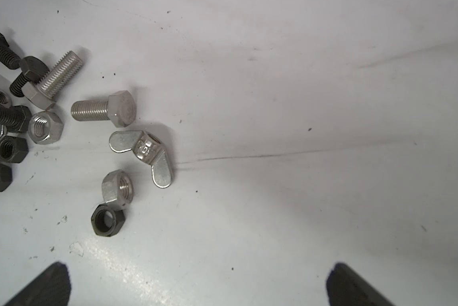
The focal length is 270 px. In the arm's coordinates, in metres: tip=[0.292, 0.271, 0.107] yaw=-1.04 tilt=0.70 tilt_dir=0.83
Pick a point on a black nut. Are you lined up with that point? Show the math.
Black nut: at (109, 221)
Spot straight below the gripper: (227, 232)
Gap right in the image ≈ -0.091 m
Gap up in the image ≈ 0.005 m
Image right, in the arm's axes = (cos(yaw), sin(yaw)) = (cos(-1.04), sin(-1.04)) = (0.506, -0.862)
Image up, in the arm's axes = (-sin(yaw), cos(yaw)) = (0.862, 0.506)
Move = gap right · image right + gap up · image up = -0.091 · (0.506, -0.862) + 0.005 · (0.862, 0.506) = (-0.042, 0.081) m
Target = tip + move = (0.292, 0.271) + (-0.042, 0.081) = (0.250, 0.352) m
Distance to move = √((-0.042)² + 0.081²) = 0.091 m
Lined up (within 0.02 m)? 0.091 ≥ 0.02, so no
